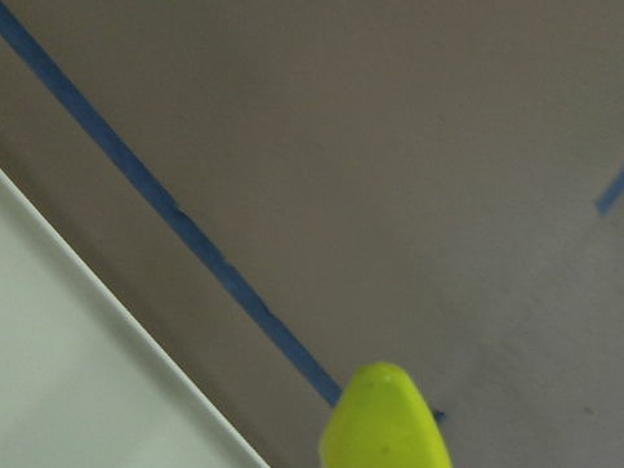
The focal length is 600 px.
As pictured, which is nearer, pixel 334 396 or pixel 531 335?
pixel 334 396

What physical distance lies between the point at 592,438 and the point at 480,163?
18.2 centimetres

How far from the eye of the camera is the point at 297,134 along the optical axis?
1.012 ft

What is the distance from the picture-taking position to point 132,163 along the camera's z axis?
0.278 m

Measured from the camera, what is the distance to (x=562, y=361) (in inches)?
14.06

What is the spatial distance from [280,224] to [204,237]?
0.127 ft

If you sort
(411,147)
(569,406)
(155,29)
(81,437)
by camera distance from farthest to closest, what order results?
1. (569,406)
2. (411,147)
3. (155,29)
4. (81,437)

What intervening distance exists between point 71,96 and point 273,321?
0.459 feet

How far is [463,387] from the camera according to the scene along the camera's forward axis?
33.1cm

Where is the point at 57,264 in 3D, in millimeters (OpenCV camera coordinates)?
(-110, 13, 260)

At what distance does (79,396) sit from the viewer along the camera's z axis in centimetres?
26.0

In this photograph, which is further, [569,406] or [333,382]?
[569,406]

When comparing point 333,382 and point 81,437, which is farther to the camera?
point 333,382

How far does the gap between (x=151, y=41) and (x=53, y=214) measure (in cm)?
9.3

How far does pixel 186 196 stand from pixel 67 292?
0.068m

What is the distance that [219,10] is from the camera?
0.299 m

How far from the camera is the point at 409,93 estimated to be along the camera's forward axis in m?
0.335

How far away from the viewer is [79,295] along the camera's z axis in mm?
263

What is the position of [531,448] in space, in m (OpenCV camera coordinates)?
(0.127, 0.124, 0.344)

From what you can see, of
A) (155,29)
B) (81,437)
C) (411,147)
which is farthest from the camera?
(411,147)

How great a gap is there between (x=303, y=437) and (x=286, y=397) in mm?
22

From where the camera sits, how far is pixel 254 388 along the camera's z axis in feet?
0.948

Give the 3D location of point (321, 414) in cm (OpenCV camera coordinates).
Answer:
(0.5, 9.1, 30.0)
